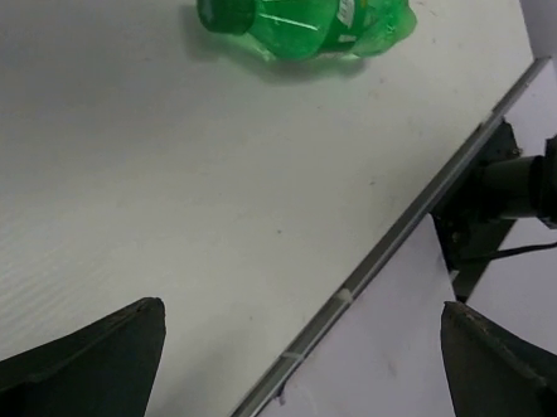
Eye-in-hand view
**Question:** If this photo were flipped left-to-right, would the green bottle at <309, 4> appear to the left or right of the green cap at <224, 0>?
**Answer:** left

**Question:** Which direction would be a mistaken instruction for sliding from the green cap at <224, 0> over to the green bottle at <309, 4> in this image, left or right?
**Answer:** left

